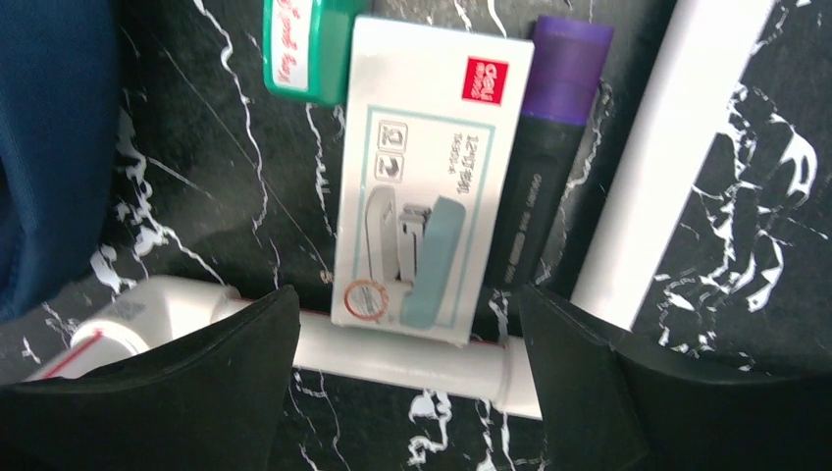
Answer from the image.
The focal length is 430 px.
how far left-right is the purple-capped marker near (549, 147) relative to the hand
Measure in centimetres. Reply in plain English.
In the left-right direction, the purple-capped marker near (549, 147) is displaced from the claw by 5.6 cm right.

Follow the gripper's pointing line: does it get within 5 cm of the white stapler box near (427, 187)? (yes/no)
Yes.

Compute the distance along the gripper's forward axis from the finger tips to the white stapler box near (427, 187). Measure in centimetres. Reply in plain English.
For the fingertips to be even with the white stapler box near (427, 187), the arm must advance 2.4 cm.

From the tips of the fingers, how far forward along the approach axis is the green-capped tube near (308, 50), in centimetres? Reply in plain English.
Ignoring sideways offset, the green-capped tube near (308, 50) is ahead of the fingertips along the gripper's axis by 2.9 cm.

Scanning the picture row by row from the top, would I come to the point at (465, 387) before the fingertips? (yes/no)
No.

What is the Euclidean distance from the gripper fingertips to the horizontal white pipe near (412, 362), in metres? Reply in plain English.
The gap between the jaw tips and the horizontal white pipe near (412, 362) is about 0.051 m.

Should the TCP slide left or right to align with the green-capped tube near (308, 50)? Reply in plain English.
To reach the green-capped tube near (308, 50), the hand has to go left.

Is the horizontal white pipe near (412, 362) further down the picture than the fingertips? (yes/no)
Yes.

